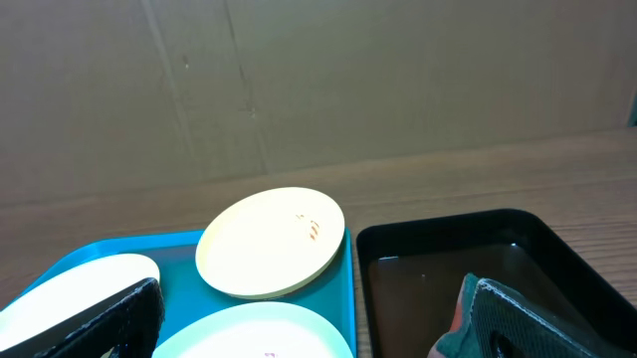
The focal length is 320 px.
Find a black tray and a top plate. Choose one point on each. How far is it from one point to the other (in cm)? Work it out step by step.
Black tray: pixel (499, 244), depth ~ 35.6 cm
Top plate: pixel (271, 240), depth ~ 42.9 cm
Difference across the image ~ 26.3 cm
Depth difference = 42.9 - 35.6 = 7.3 cm
Straight-line distance = sqrt(difference across the image**2 + depth difference**2) = sqrt(26.3**2 + 7.3**2) = 27.3 cm
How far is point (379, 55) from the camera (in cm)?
55.4
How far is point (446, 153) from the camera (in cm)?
60.2
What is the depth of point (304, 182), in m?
0.593
